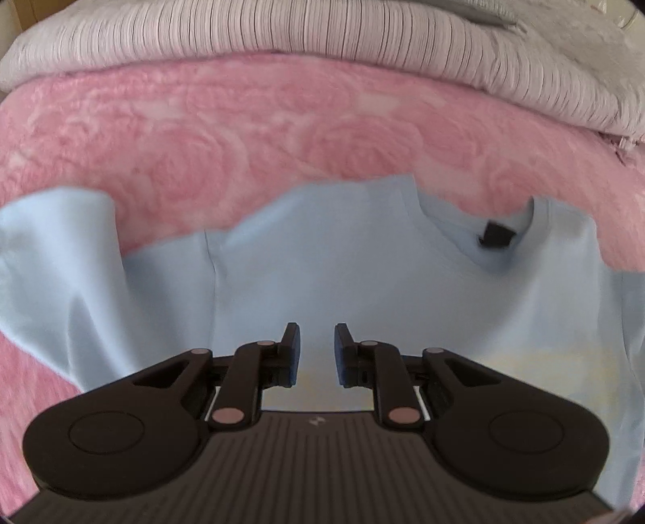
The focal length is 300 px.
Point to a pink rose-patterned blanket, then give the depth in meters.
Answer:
[281, 133], 0.272 meters

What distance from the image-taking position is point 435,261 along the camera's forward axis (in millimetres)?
224

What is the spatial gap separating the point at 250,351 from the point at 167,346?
116 millimetres

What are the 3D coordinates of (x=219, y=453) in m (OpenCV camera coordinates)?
(-0.019, 0.038, 0.048)

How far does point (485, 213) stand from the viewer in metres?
0.259

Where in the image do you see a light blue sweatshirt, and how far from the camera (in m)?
[322, 274], 0.210 m

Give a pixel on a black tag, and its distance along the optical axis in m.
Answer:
(496,236), 0.234 m

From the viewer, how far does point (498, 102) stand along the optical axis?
357 mm

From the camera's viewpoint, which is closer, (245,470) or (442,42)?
(245,470)

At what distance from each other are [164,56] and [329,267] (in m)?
0.405

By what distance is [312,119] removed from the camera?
0.936ft

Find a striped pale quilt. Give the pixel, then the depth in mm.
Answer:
(322, 36), 318 mm

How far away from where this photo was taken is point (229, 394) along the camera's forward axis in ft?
0.228

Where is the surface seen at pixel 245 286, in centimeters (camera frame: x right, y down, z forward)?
(-4.8, 1.8, 20.2)

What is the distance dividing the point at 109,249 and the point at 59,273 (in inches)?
2.35

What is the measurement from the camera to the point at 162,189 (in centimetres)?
23.5

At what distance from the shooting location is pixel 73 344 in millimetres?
163

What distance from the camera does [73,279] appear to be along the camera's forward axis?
0.177m

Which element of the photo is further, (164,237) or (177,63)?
(177,63)

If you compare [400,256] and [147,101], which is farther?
[147,101]

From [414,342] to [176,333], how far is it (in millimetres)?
161
